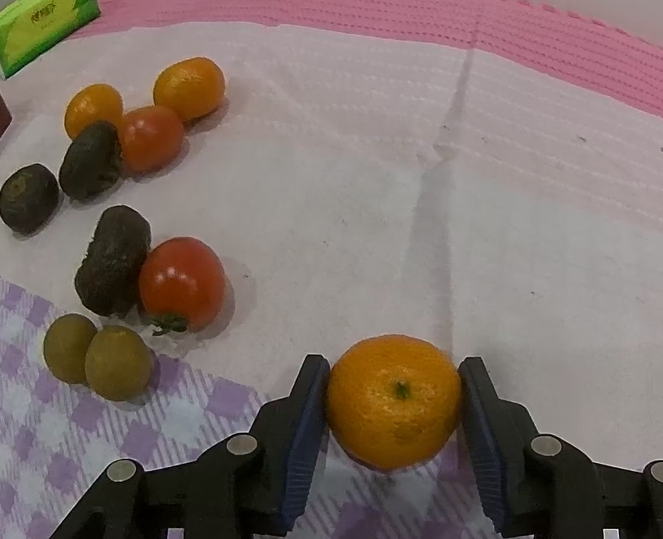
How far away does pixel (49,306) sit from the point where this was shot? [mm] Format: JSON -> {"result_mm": 148}
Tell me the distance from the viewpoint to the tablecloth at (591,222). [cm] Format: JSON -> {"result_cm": 15.9}
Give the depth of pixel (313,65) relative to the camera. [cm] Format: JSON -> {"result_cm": 23.3}
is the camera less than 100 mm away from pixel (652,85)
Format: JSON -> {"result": false}
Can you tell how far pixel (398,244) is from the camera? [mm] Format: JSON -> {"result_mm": 157}
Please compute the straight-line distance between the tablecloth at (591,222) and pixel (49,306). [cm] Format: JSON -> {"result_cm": 24.4}
